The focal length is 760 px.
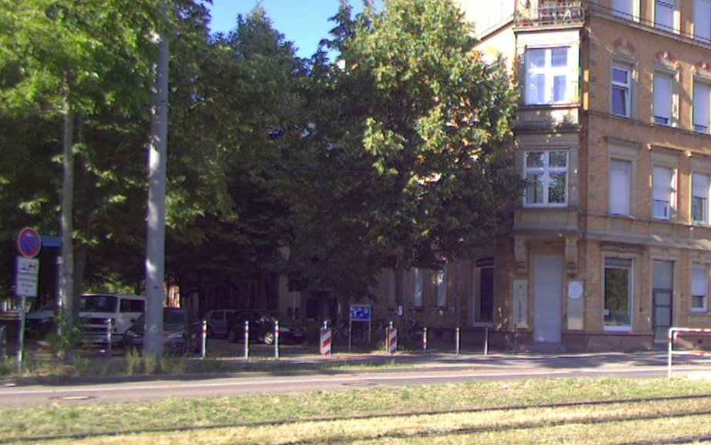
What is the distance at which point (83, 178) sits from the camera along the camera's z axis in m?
23.3

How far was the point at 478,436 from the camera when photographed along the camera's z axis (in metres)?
7.54

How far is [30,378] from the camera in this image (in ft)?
53.8

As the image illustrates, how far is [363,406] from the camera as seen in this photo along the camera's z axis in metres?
10.2

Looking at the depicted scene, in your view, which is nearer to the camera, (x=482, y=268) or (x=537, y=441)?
(x=537, y=441)

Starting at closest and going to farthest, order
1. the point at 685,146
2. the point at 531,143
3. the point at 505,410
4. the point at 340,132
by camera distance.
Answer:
the point at 505,410 → the point at 340,132 → the point at 531,143 → the point at 685,146

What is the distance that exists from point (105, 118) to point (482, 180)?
483 inches

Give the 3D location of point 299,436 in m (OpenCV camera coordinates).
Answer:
(-0.55, 2.03, 7.52)

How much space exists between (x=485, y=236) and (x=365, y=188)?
5.62 metres

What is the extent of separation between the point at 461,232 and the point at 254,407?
56.2ft

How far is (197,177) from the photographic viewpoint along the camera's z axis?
23.6 m

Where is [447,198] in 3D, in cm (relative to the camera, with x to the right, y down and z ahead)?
(324, -81, 2646)

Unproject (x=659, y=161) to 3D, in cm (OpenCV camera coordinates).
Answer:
(1243, -244, 2999)

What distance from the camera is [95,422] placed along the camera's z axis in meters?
8.65

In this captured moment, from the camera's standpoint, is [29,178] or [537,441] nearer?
[537,441]

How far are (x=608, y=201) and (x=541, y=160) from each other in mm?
3354

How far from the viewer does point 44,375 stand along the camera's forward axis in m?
16.4

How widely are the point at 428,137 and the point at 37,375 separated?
12.6 metres

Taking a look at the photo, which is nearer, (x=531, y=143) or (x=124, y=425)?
(x=124, y=425)

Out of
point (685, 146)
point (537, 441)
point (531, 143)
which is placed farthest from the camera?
point (685, 146)

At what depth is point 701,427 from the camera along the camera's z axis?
7.91 metres

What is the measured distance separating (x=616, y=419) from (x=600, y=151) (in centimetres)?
2166

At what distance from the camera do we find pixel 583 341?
2780cm
